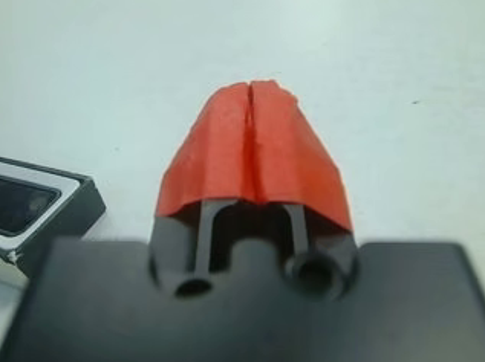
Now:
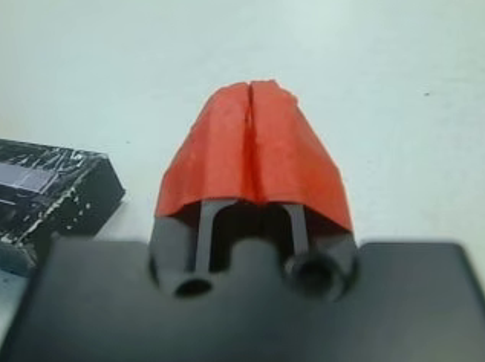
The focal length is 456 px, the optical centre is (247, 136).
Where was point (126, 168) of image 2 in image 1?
[116, 173]
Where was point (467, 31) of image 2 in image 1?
[458, 36]
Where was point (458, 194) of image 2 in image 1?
[448, 201]
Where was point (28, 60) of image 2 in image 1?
[18, 62]
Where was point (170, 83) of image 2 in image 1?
[162, 86]
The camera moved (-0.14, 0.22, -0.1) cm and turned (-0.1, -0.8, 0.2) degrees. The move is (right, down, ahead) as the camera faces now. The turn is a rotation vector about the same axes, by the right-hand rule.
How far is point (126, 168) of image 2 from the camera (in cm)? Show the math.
In image 1: (116, 173)
Lens distortion: small
Corrected for the turn = (116, 173) rotated by (0.1, 0.8, -0.2) degrees = (123, 173)
Shift in y = 173 - 168 = 5 px, too small to triangulate
Estimated depth: about 24.1 cm
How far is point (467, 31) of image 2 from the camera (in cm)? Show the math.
In image 1: (458, 36)
Lens distortion: small
Corrected for the turn = (458, 36) rotated by (0.1, 0.8, -0.2) degrees = (466, 34)
Shift in y = 34 - 31 = 3 px, too small to triangulate
Estimated depth: about 30.5 cm
